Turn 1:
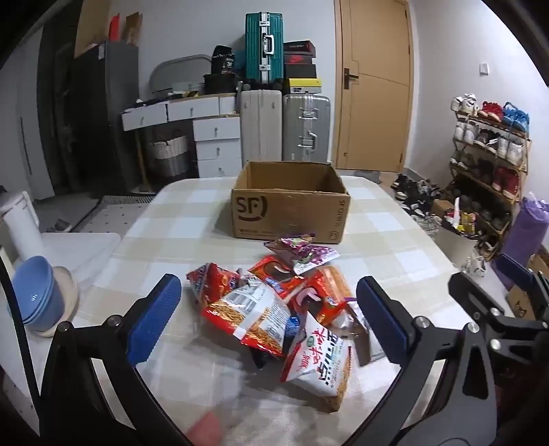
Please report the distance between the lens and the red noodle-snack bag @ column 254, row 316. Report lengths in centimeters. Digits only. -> 20.3
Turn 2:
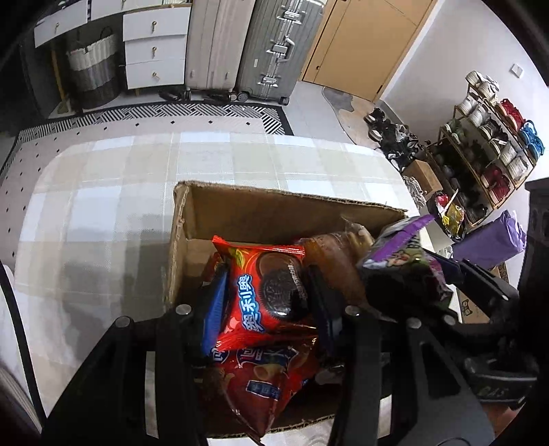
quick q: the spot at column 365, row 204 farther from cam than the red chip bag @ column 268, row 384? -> Yes.
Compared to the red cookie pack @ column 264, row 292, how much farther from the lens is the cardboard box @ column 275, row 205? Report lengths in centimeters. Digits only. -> 6.6
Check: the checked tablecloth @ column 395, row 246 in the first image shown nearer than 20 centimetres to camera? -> No.
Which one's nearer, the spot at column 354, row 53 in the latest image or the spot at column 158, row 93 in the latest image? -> spot at column 158, row 93 in the latest image
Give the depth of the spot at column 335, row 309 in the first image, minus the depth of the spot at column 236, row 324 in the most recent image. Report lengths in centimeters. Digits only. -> 16.3
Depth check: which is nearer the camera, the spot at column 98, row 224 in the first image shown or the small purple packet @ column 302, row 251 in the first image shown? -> small purple packet @ column 302, row 251 in the first image shown
